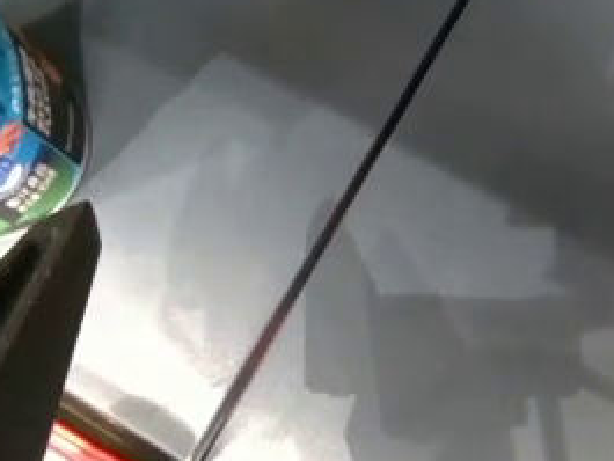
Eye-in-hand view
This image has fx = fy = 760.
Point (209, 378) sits 246 mm from the camera.
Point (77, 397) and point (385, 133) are 135 mm apart.
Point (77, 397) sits 247 mm from the camera.
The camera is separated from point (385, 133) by 265 mm.
